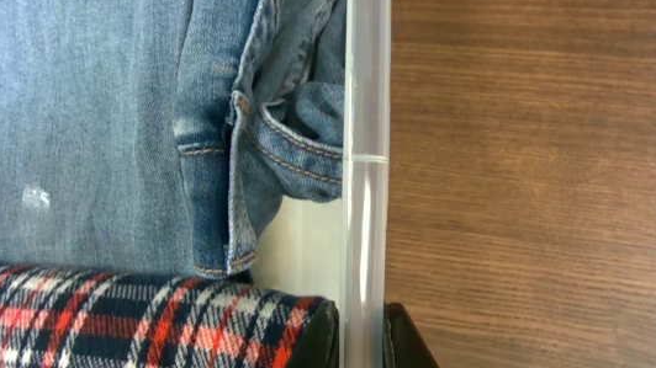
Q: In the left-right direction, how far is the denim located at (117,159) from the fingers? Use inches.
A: left: 3.7
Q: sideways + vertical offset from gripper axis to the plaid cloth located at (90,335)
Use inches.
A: left: 3.2, down: 0.9
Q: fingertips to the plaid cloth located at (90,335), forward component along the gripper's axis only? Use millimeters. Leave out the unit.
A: 15
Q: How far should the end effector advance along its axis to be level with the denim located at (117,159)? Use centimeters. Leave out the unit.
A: 6.5
